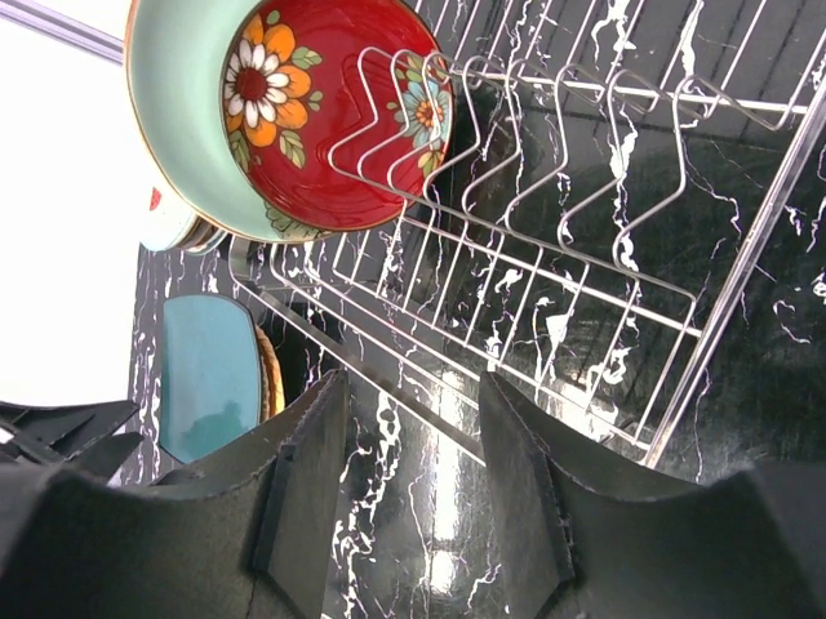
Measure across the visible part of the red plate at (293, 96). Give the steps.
Physical size ≈ 15.5 cm
Edge pixels: (225, 115), (452, 115)
Apparent size = 452 − 225 = 227 px
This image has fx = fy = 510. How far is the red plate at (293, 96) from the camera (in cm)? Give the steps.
Distance = focal length × physical size ÷ apparent size = 510 × 15.5 ÷ 227 = 34.8 cm
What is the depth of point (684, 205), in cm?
27.6
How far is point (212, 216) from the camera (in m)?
0.32
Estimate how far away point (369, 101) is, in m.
0.34
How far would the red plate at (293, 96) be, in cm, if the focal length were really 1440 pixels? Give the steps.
Distance = focal length × physical size ÷ apparent size = 1440 × 15.5 ÷ 227 = 98.3 cm
